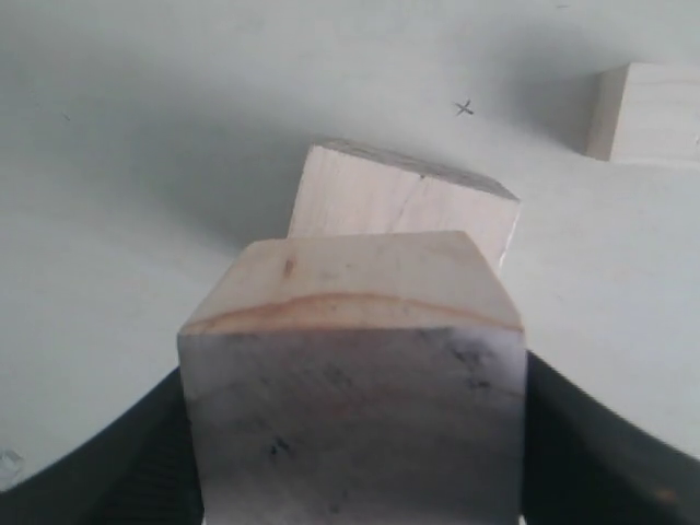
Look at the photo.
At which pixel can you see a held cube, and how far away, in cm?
(x=350, y=384), 8.9 centimeters

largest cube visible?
Yes

